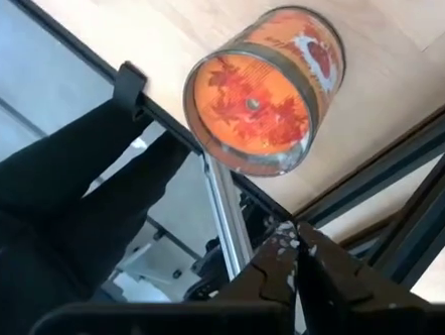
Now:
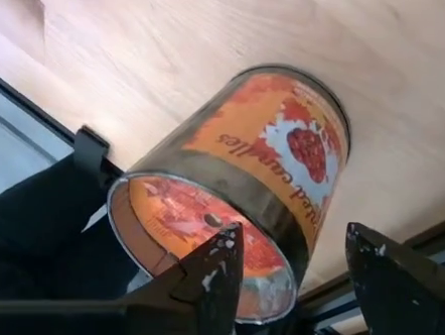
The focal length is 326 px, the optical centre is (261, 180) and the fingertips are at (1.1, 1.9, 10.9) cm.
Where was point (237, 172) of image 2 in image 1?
[280, 55]
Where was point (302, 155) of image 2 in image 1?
[316, 57]
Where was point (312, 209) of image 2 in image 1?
[322, 90]
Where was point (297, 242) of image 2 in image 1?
[314, 103]
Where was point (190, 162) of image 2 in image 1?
[251, 47]
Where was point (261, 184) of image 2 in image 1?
[294, 63]
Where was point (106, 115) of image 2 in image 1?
[148, 51]
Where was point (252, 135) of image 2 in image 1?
[285, 39]
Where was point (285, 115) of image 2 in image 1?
[305, 33]
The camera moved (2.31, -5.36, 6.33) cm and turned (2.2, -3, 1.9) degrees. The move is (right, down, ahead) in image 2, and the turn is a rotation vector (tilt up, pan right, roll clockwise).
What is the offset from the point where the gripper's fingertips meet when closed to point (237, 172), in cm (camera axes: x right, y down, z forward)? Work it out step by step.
Match in image 1: (280, 55)
Lens distortion: small
Without the rotation = (280, 55) rotated by (-2.2, 3, -1.9) degrees = (293, 68)
Shift in y = 68 - 172 = -104 px
Pixels from centre = 68 - 180 = -112 px
Depth = (focal length · move down - pixels from centre · move ahead) / shift = (326 · (-5.36) - (-112) · 6.33) / (-104) = (-1747.36 - (-708.96)) / (-104) = -1038.4 / (-104) = 10.0 cm
Right of the camera = (x - centre x) · depth / focal length = (237 - 261) · 10.0 / 326 = -0.7 cm
Down from the camera = (y - centre y) · depth / focal length = (172 - 180) · 10.0 / 326 = -0.2 cm
Offset = (right, down, depth) - fingertips = (-0.7, -0.2, 10.0) - (1.1, 1.9, 10.9) = (-1.8, -2.1, -0.9) cm
Between the fingers? no
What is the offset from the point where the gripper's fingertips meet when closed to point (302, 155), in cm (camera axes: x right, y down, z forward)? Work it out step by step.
Match in image 1: (316, 57)
Lens distortion: small
Without the rotation = (316, 57) rotated by (-2.2, 3, -1.9) degrees = (329, 68)
Shift in y = 68 - 155 = -87 px
Pixels from centre = 68 - 180 = -112 px
Depth = (focal length · move down - pixels from centre · move ahead) / shift = (326 · (-5.36) - (-112) · 6.33) / (-87) = (-1747.36 - (-708.96)) / (-87) = -1038.4 / (-87) = 11.9 cm
Right of the camera = (x - centre x) · depth / focal length = (302 - 261) · 11.9 / 326 = 1.5 cm
Down from the camera = (y - centre y) · depth / focal length = (155 - 180) · 11.9 / 326 = -0.9 cm
Offset = (right, down, depth) - fingertips = (1.5, -0.9, 11.9) - (1.1, 1.9, 10.9) = (0.4, -2.8, 1.0) cm
Between the fingers? no
